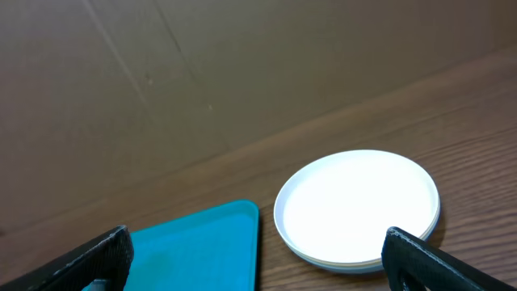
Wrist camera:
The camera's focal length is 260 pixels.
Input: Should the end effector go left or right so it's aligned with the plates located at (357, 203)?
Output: right
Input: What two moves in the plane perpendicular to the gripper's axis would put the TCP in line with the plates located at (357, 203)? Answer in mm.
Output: right 128, down 135
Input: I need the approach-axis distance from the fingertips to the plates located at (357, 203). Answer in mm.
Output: 201
